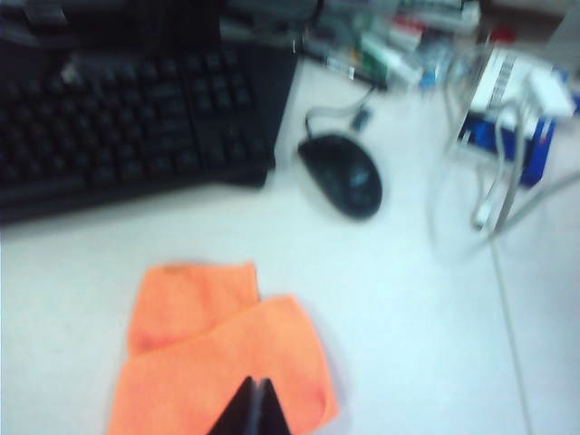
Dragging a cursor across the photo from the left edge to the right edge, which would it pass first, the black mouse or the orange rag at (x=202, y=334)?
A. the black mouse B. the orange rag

B

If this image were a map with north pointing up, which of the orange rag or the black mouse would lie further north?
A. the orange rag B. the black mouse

B

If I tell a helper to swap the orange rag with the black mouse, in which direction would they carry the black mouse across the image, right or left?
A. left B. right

A

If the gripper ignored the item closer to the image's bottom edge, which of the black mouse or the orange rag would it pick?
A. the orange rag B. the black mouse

B

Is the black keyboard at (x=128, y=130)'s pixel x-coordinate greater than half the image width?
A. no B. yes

A

